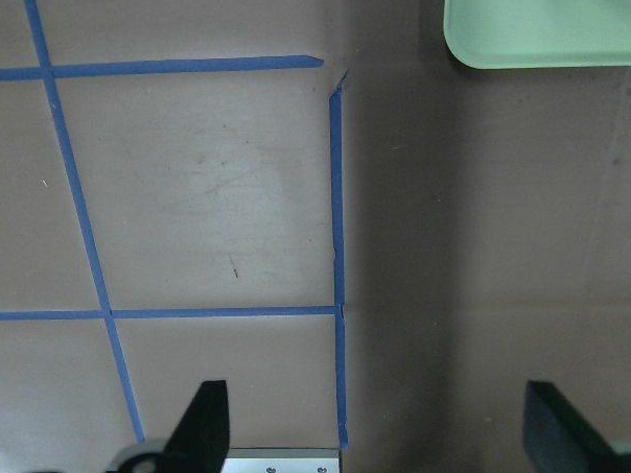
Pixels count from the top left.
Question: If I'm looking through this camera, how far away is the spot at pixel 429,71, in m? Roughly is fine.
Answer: It's roughly 0.39 meters from the lens.

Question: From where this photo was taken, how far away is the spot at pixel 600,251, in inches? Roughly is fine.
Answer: 18 inches or so.

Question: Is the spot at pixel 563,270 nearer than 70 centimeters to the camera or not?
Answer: Yes

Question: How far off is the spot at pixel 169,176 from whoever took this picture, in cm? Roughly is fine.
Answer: 44 centimeters.

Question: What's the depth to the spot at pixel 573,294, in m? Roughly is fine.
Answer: Roughly 0.47 meters from the viewpoint.

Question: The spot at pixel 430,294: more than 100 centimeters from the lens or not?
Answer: No

